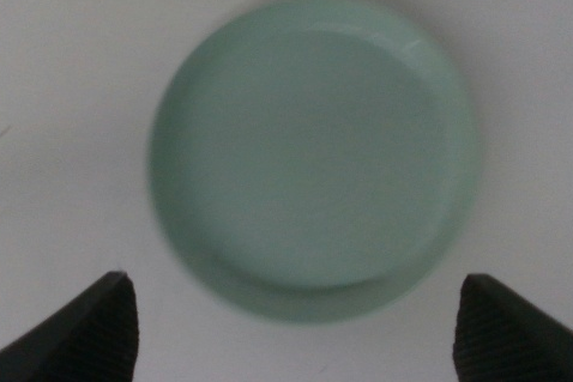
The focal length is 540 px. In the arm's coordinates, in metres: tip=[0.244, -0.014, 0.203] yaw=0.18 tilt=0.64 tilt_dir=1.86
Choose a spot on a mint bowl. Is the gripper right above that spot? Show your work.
Mint bowl: at (314, 157)
Where the gripper would land: (309, 321)
Error right in the image ≈ 0.006 m
Error up in the image ≈ 0.093 m
Image right, in the arm's axes = (cos(yaw), sin(yaw)) = (cos(0.18), sin(0.18)) = (0.984, 0.179)
Image up, in the arm's axes = (-sin(yaw), cos(yaw)) = (-0.179, 0.984)
Move = error right × image right + error up × image up = 0.006 × (0.984, 0.179) + 0.093 × (-0.179, 0.984) = (-0.011, 0.093) m
Target = tip + move = (0.244, -0.014) + (-0.011, 0.093) = (0.233, 0.079) m
Length of the move = √((-0.011)² + 0.093²) = 0.094 m
Lined up (within 0.02 m)? 0.094 ≥ 0.02, so no
